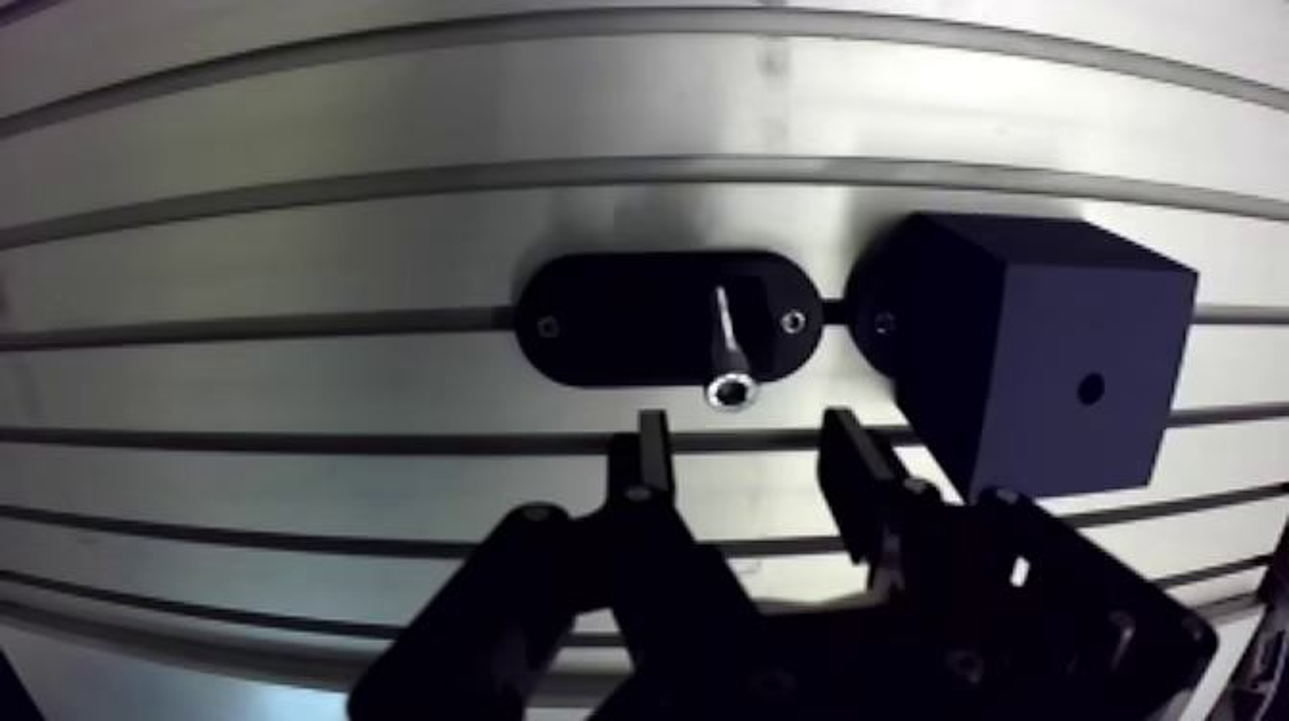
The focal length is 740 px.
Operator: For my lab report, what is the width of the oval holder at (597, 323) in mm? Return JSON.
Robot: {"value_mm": 44}
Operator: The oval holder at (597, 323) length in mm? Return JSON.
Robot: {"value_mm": 105}
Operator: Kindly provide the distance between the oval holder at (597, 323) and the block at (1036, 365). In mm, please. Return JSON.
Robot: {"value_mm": 137}
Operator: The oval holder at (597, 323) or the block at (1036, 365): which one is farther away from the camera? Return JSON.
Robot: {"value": "oval holder"}
